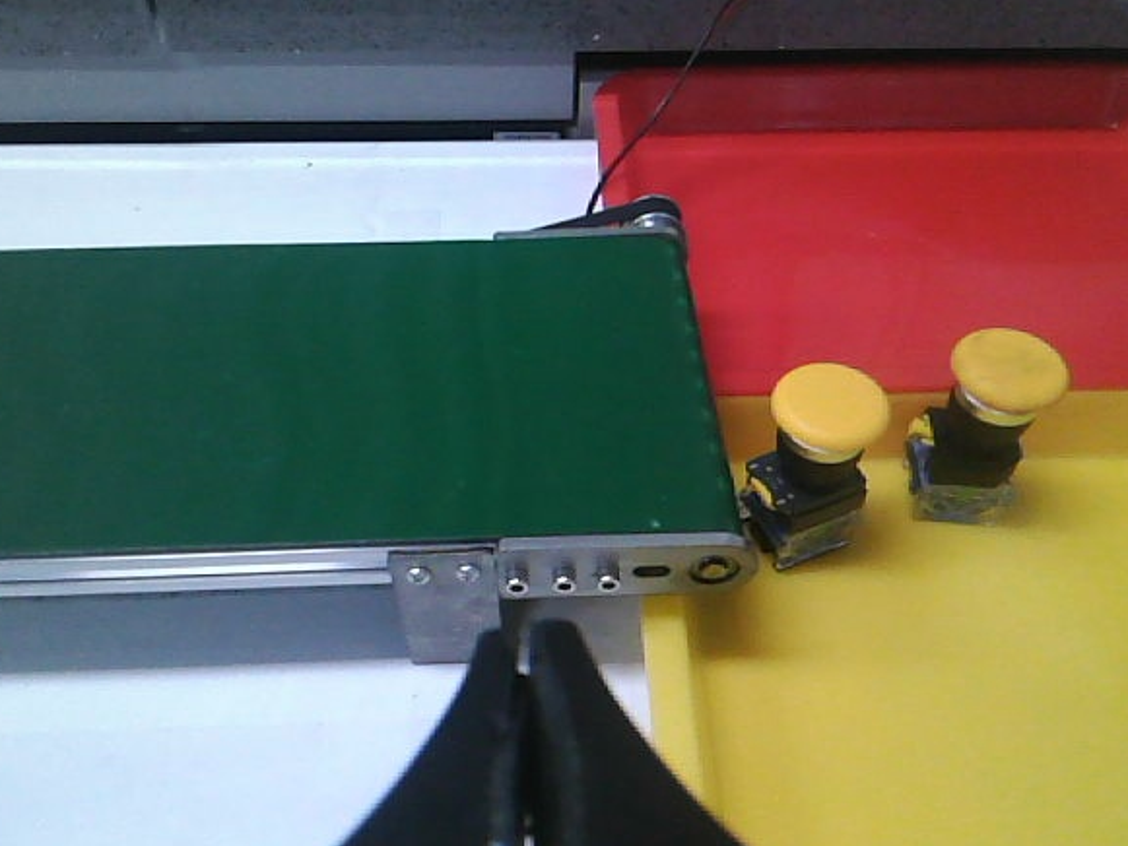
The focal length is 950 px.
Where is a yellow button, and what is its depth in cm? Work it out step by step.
Position in the image: (829, 408)
Endpoints: (771, 409), (888, 409)
Size in pixels = 888 - 771 = 117 px
Real size ≈ 3.7 cm
Distance = focal length · real size / size in pixels = 950 · 3.7 / 117 = 30.0 cm
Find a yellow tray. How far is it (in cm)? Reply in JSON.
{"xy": [911, 713], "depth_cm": 32.5}
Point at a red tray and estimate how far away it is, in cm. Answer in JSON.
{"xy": [882, 210], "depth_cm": 50.9}
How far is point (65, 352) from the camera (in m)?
0.349
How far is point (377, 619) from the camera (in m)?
0.356
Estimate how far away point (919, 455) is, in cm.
36.4
